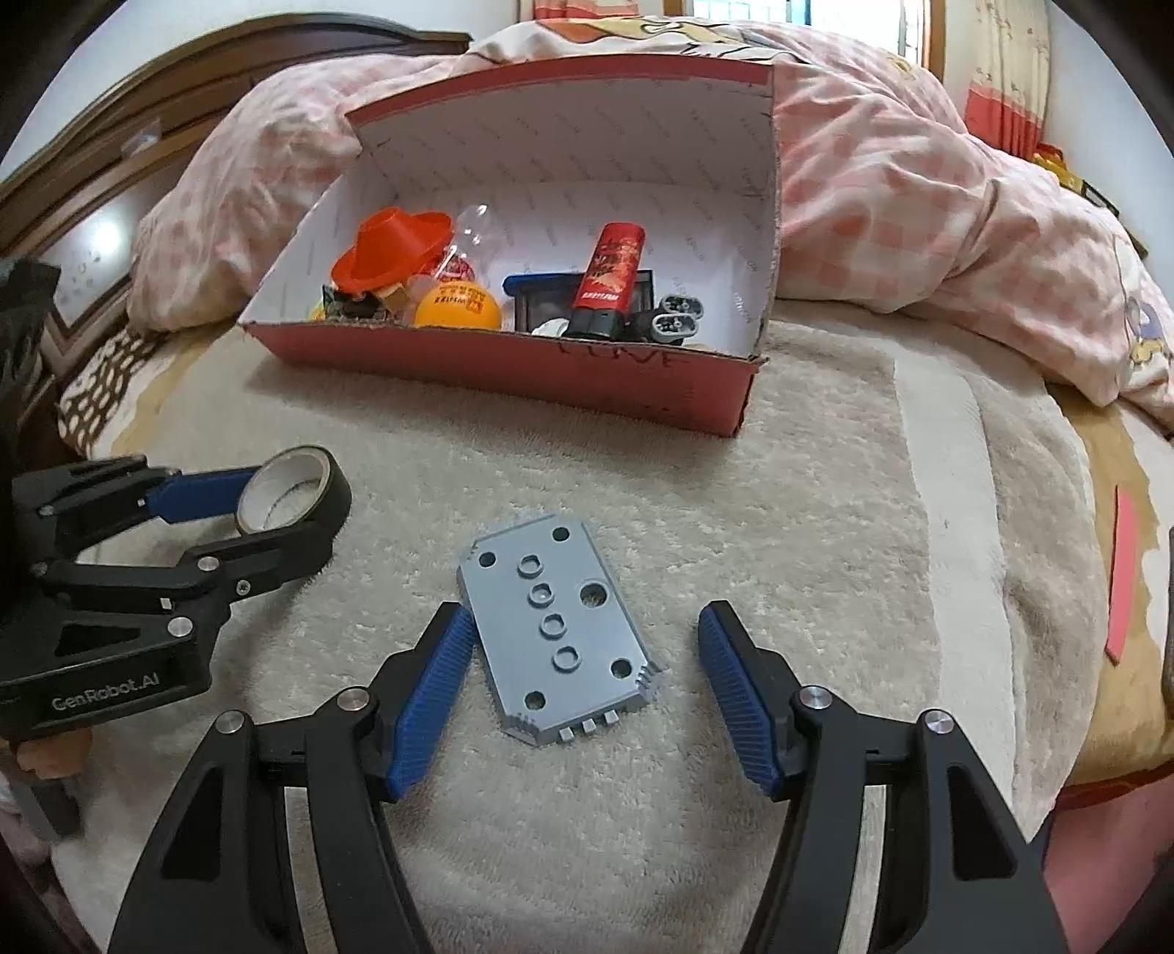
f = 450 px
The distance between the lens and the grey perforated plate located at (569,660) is 11.0 centimetres.
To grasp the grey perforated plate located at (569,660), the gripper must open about 4.0 centimetres.
